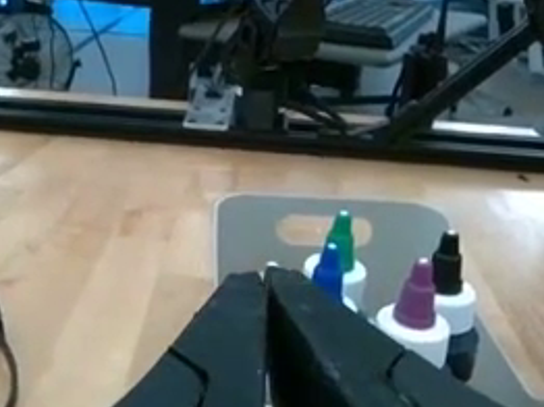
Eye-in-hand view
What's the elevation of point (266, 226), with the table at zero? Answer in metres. 0.068 metres
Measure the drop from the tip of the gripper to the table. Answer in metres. 0.194 metres
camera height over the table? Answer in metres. 0.253 metres
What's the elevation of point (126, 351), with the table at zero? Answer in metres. 0.000 metres
